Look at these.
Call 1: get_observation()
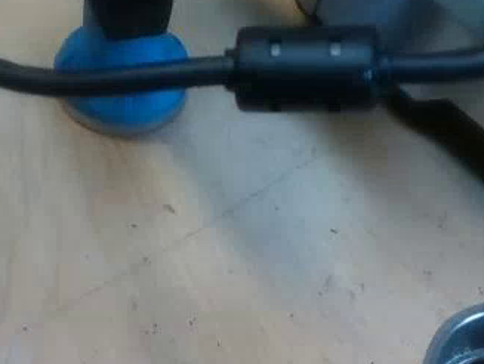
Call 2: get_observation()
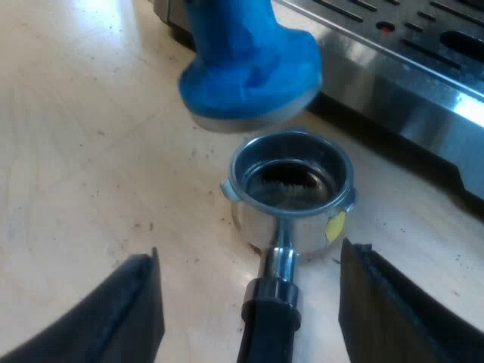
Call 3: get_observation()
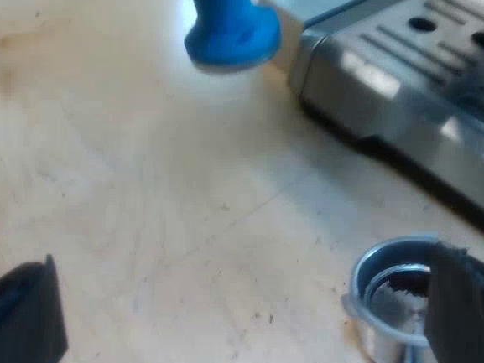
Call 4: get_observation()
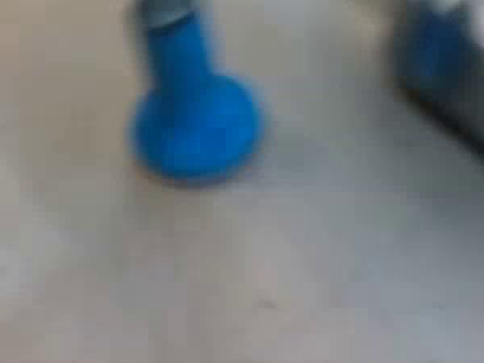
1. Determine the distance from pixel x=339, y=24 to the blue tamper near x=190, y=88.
9.5 cm.
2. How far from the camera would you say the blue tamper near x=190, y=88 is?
35.3 cm.
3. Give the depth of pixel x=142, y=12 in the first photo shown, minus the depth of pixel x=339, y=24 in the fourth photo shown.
-13.6 cm.
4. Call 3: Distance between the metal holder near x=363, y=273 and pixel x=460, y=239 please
7.9 cm.
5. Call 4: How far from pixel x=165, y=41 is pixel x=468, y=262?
12.9 cm.
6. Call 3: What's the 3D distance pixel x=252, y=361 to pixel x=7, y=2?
41.2 cm.
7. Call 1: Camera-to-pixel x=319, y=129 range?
34.1 cm.
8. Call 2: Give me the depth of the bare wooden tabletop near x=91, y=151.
27.6 cm.
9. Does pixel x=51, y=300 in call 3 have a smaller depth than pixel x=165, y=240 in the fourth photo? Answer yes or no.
Yes.
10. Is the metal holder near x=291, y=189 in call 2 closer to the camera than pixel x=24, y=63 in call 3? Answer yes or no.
Yes.
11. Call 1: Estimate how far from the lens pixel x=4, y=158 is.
31.3 cm.
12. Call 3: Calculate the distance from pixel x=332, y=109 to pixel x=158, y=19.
20.5 cm.
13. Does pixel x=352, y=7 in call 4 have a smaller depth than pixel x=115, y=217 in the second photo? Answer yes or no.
No.
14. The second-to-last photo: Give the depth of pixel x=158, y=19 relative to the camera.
46.1 cm.
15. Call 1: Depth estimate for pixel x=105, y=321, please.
27.9 cm.
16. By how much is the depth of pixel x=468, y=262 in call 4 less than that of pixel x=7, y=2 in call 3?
14.6 cm.
